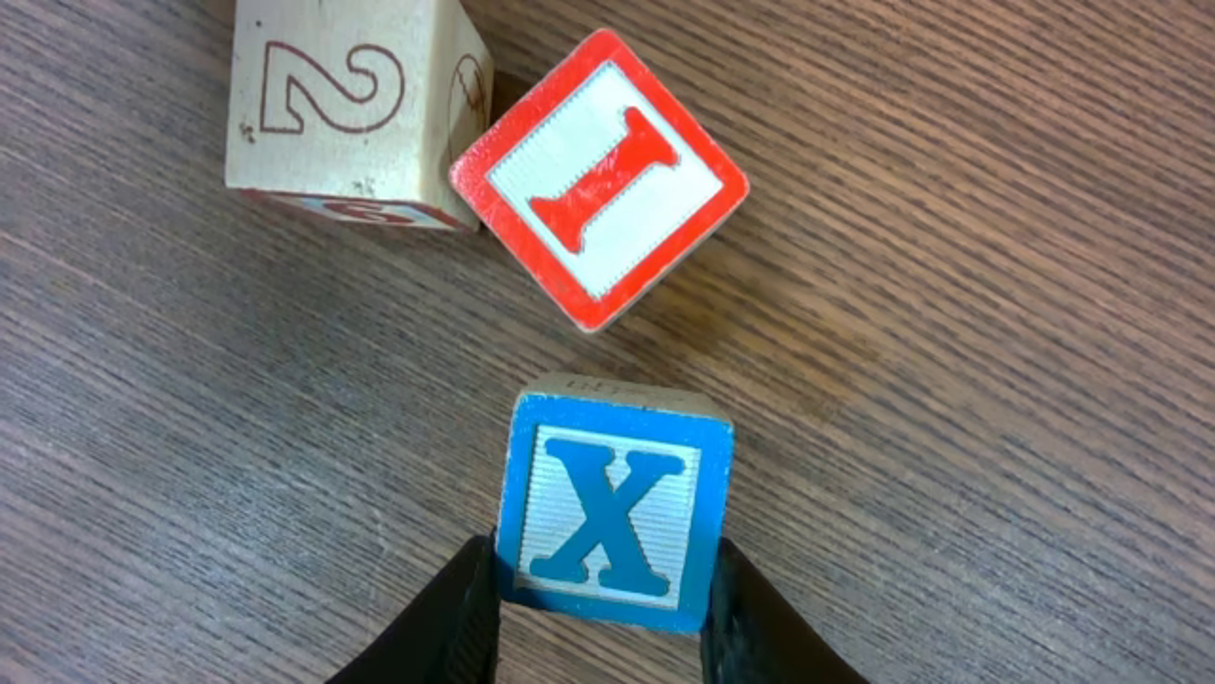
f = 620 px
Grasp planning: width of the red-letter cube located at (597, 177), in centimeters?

2.9 cm

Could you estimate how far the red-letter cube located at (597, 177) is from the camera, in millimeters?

81 mm

